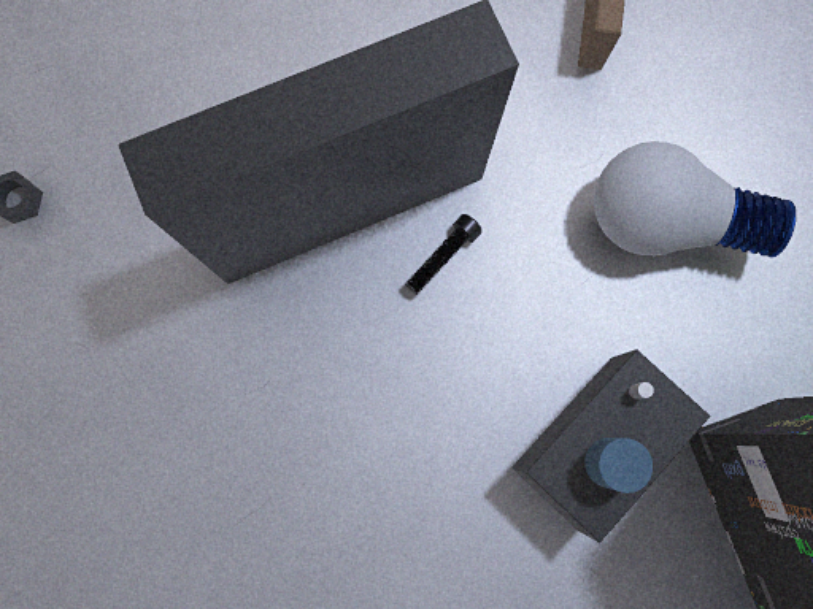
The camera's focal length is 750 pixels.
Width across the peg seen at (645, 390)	6 mm
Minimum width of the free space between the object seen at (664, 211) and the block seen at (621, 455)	43 mm
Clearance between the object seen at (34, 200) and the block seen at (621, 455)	241 mm
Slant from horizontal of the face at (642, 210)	39°
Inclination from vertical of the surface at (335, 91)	90°
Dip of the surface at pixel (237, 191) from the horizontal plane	90°
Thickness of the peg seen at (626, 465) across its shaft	19 mm
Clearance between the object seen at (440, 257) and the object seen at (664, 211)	49 mm
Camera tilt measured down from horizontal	81°
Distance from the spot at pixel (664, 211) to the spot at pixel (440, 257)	95 mm
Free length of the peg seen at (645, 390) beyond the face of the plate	11 mm
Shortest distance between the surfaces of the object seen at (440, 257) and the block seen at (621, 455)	79 mm
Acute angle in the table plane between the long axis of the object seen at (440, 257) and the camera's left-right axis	48°
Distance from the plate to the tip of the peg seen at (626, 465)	21 mm
